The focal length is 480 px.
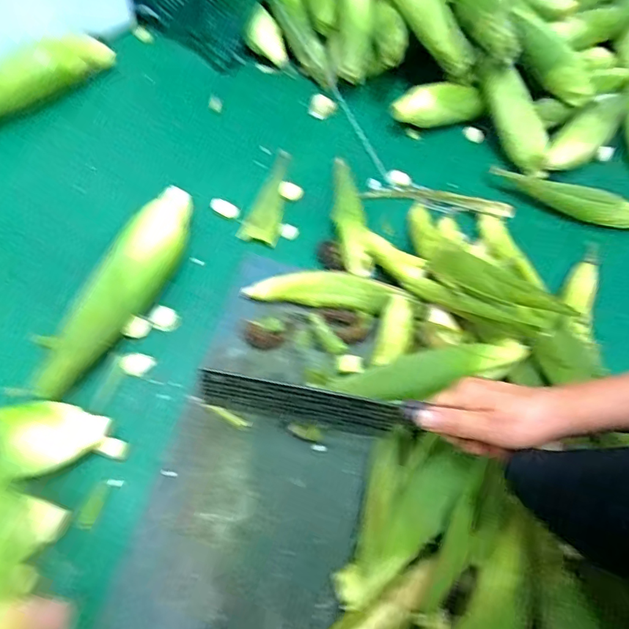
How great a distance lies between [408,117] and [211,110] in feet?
1.03

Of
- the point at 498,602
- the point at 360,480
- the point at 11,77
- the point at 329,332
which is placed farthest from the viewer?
the point at 11,77

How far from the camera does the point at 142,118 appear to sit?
0.73 m

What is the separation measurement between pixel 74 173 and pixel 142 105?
162mm

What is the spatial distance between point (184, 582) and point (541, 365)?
413 mm

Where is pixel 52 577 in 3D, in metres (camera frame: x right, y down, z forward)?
(-0.247, 0.247, 0.460)

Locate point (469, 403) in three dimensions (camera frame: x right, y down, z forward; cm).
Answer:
(13.5, 7.6, 42.6)

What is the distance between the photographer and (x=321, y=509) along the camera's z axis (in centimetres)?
50.5

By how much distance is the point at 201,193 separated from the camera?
658mm

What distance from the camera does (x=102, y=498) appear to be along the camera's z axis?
1.620 feet

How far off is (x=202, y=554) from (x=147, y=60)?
0.75 metres

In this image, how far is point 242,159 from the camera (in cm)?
70.0

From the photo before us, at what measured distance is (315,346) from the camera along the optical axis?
577mm

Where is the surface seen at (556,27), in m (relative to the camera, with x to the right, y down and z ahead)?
(0.398, -0.473, 0.766)

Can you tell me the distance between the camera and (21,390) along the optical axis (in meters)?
0.53

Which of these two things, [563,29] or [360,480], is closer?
[360,480]

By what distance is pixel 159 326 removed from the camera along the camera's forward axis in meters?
0.58

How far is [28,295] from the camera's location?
586mm

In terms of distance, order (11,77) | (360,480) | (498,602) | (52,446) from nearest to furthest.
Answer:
(498,602), (52,446), (360,480), (11,77)

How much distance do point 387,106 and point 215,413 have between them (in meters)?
0.55

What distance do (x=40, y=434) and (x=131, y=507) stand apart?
0.12m

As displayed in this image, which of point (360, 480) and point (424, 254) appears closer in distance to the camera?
point (360, 480)

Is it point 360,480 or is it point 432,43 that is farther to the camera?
point 432,43
